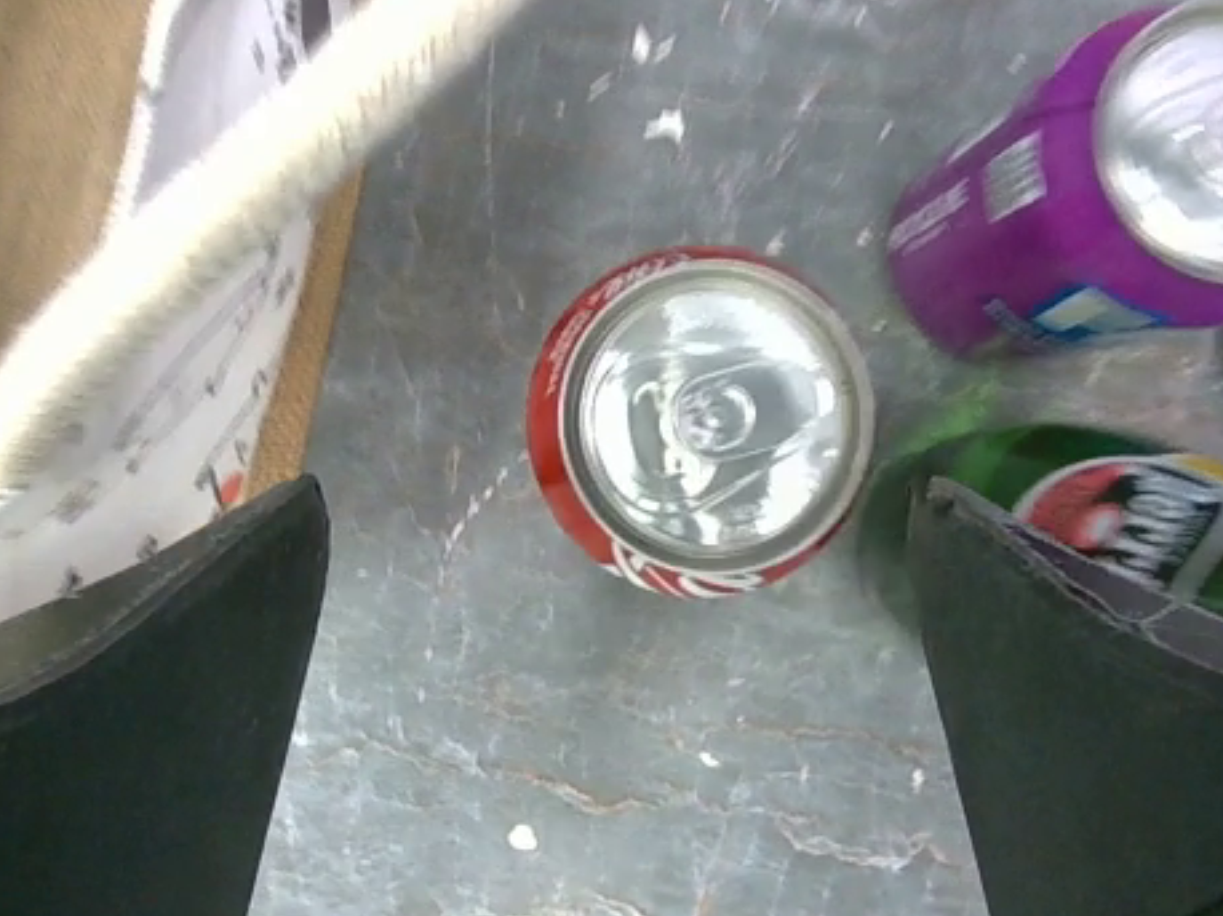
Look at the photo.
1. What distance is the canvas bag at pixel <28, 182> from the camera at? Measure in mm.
~281 mm
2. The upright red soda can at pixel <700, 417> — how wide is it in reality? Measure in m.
~0.061 m
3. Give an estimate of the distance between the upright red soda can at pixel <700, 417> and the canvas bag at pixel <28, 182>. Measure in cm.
~21.3 cm
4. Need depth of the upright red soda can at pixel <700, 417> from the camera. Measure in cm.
~17.7 cm
